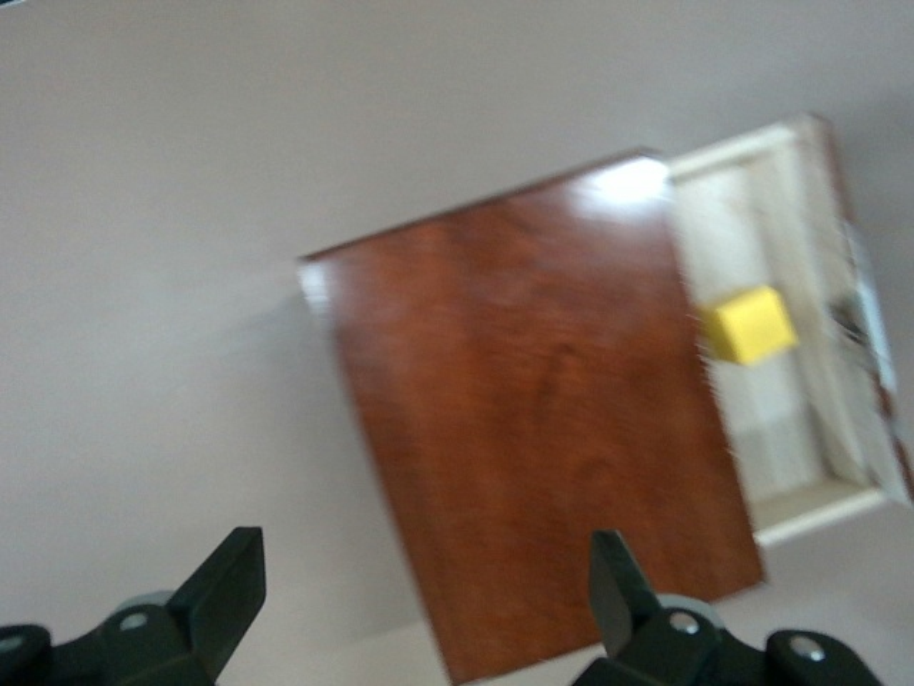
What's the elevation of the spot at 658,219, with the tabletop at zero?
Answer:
0.21 metres.
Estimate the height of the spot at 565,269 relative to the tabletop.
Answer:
0.21 metres.
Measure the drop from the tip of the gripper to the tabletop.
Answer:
0.45 metres.
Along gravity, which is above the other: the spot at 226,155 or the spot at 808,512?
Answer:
The spot at 808,512.
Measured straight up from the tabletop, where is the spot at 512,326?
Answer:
0.21 metres.
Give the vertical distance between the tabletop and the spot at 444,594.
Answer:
0.21 metres.
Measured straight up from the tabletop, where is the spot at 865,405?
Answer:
0.17 metres.
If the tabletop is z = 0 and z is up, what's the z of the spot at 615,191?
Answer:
0.21 metres.
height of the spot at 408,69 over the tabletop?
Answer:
0.00 metres.
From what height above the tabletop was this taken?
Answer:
0.61 metres.
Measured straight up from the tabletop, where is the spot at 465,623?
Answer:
0.21 metres.
